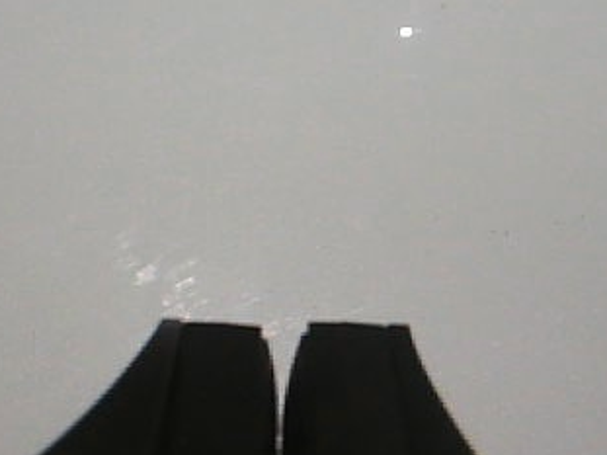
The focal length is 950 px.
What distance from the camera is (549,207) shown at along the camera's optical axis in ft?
1.645

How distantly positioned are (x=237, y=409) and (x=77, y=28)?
1.904ft

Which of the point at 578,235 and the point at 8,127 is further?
the point at 8,127

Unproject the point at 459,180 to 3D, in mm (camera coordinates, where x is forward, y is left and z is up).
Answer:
(519, -84, 25)

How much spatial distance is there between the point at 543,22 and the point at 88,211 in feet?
1.009

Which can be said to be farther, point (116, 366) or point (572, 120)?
point (572, 120)

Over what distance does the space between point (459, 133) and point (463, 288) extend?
0.110m

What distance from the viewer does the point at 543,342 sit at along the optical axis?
1.466 feet

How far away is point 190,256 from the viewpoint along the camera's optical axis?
49.7 centimetres

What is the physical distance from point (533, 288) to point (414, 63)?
18.2cm

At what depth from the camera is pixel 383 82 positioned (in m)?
0.577

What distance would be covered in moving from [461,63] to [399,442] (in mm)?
513

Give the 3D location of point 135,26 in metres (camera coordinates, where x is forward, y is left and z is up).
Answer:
(0.635, 0.113, 0.135)

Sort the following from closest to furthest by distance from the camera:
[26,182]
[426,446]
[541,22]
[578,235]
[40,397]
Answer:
[426,446] < [40,397] < [578,235] < [26,182] < [541,22]

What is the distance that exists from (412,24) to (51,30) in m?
0.242

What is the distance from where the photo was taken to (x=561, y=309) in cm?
45.8

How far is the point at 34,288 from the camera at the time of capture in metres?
0.490

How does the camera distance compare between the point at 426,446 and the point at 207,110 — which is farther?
the point at 207,110

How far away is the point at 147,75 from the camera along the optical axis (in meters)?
0.599

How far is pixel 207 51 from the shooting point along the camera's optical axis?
612mm

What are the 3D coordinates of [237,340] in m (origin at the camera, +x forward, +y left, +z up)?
(0.112, 0.008, -0.013)

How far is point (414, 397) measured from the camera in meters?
0.101

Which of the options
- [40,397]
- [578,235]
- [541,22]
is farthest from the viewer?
[541,22]
